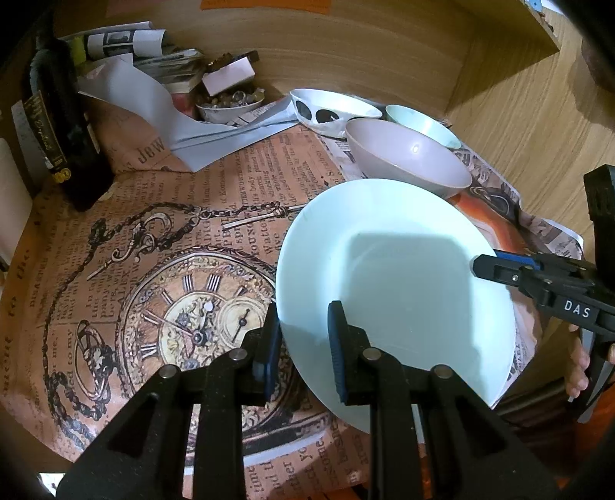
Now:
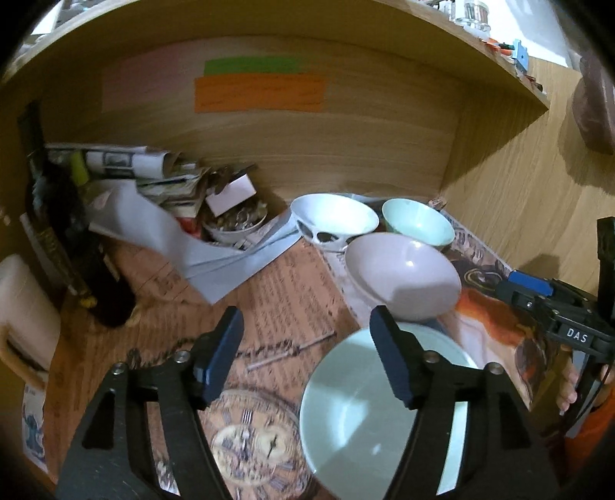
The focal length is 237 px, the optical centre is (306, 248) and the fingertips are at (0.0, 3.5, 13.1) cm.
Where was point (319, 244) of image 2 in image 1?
[318, 127]
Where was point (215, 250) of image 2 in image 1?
[205, 127]
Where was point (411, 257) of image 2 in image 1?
[416, 148]
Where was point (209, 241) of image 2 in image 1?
[201, 120]
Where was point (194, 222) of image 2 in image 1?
[187, 100]
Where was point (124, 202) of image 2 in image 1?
[119, 73]
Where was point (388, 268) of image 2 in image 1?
[392, 149]
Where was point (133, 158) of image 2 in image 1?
[134, 33]
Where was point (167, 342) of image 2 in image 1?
[138, 208]
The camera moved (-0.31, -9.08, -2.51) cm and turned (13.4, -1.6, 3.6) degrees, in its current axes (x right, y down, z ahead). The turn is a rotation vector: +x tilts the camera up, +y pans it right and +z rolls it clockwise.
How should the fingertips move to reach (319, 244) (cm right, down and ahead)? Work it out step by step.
Match in image 1: (318, 127)
Lens distortion: too large to triangulate
Depth by eye ≈ 35.5 cm
Right of the camera ≈ 2.1 cm
Down from the camera ≈ -0.5 cm
Offset = (right, down, depth) - fingertips = (2.1, -0.5, 35.5) - (0.0, 3.5, 13.1) = (2.1, -4.0, 22.4) cm
Is that point where the fingertips would close? no
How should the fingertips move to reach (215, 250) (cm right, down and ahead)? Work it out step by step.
Match in image 1: (205, 127)
Lens distortion: too large to triangulate
Depth by eye ≈ 32.4 cm
Right of the camera ≈ -13.2 cm
Down from the camera ≈ 0.3 cm
Offset = (right, down, depth) - fingertips = (-13.2, 0.3, 32.4) - (0.0, 3.5, 13.1) = (-13.2, -3.2, 19.3) cm
Is that point where the fingertips would close? no
